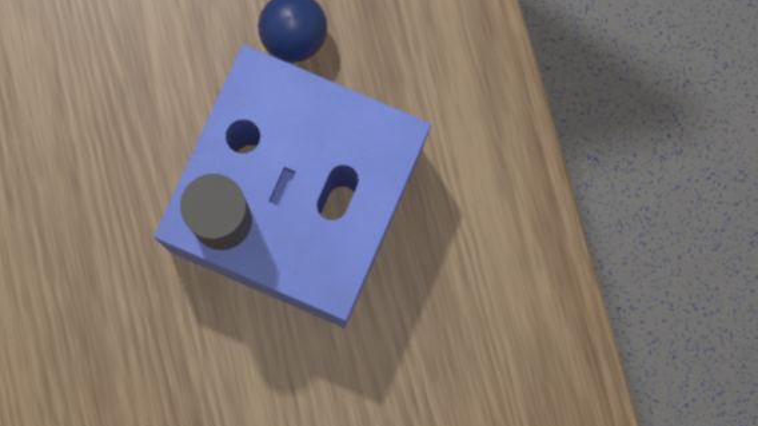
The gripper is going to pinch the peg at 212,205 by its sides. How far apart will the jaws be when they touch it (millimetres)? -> 32
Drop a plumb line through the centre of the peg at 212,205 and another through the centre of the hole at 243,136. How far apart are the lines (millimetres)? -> 46
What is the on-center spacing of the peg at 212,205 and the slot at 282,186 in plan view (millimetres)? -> 36
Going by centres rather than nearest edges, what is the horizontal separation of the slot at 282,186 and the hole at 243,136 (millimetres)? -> 34
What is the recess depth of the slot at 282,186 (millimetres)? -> 8
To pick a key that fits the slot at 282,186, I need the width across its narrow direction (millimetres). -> 7
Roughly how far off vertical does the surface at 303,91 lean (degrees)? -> 90
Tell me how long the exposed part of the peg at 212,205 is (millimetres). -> 45
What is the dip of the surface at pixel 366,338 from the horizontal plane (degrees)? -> 0
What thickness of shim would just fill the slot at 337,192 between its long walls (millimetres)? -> 16
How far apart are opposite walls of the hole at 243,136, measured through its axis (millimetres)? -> 19
